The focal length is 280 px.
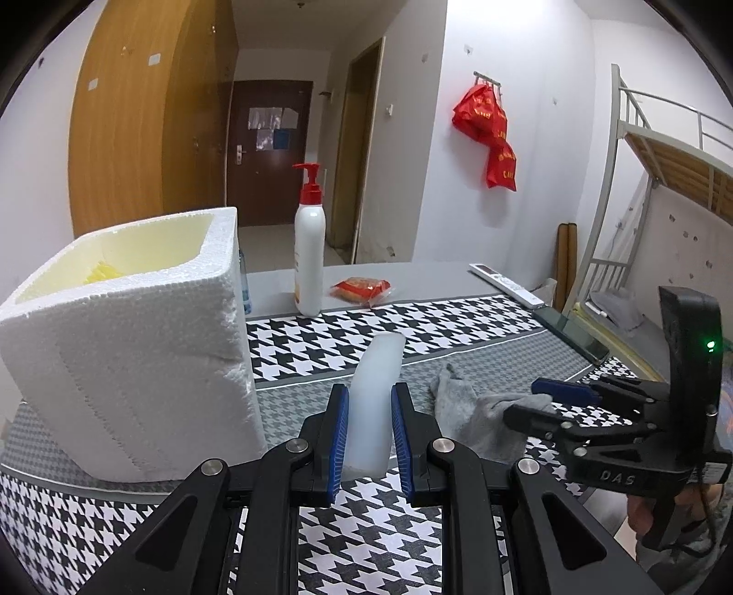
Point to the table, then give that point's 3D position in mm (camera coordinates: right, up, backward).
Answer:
[481,357], at (145, -50, -339)

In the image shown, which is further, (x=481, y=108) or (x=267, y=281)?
(x=481, y=108)

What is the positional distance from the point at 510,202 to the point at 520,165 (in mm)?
260

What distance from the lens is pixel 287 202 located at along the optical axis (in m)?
3.444

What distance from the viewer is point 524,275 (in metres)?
1.913

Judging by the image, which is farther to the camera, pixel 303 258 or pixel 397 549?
pixel 303 258

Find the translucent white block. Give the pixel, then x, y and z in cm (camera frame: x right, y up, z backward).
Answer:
(374, 403), at (0.2, -3.7, -11.9)

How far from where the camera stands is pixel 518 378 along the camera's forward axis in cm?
30.8

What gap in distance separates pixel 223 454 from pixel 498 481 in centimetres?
16.9

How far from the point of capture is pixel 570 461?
10.6 centimetres

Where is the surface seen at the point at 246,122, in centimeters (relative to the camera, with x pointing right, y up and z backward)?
(-152.6, 244.6, -265.5)

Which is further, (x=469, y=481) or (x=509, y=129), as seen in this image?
(x=509, y=129)

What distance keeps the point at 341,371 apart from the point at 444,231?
135.0 centimetres

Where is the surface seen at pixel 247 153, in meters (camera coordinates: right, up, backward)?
(-1.536, 2.092, -2.893)

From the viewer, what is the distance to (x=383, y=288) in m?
0.428

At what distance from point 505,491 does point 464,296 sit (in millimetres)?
458

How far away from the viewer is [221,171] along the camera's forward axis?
267.3 centimetres

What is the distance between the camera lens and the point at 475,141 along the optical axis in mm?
1209

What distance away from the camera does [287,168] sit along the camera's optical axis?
319.7cm
